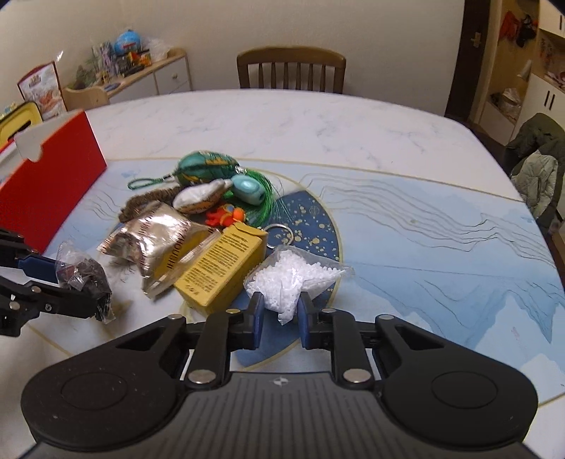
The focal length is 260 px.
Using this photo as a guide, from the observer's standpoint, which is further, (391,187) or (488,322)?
(391,187)

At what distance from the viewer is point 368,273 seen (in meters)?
0.21

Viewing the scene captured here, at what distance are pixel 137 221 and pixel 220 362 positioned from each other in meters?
0.18

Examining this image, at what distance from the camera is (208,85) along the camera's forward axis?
110.5cm

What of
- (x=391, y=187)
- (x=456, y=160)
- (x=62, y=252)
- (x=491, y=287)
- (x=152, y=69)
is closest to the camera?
(x=62, y=252)

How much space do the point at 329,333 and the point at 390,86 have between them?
48.53 inches

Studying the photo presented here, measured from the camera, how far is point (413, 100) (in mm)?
998

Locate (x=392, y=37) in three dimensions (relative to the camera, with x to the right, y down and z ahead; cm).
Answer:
(47.1, -83.6, 80.3)

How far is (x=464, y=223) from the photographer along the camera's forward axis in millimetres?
246

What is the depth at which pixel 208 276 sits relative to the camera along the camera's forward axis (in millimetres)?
177

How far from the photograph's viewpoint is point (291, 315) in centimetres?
13.0

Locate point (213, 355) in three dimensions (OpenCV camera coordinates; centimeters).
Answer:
(-1.8, 3.3, 6.6)

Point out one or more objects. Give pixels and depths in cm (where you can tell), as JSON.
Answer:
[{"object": "large rounded desk", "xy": [317, 119], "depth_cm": 40.7}, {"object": "red open-topped cardboard box", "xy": [53, 176]}, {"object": "brown wooden slat-back chair", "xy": [291, 55], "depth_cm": 86.9}]

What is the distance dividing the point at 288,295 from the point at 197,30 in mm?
1274

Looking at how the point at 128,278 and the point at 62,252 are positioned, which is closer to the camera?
the point at 62,252

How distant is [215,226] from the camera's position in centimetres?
23.3

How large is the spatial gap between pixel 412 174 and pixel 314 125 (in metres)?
0.17

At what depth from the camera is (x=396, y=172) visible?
30.6 centimetres
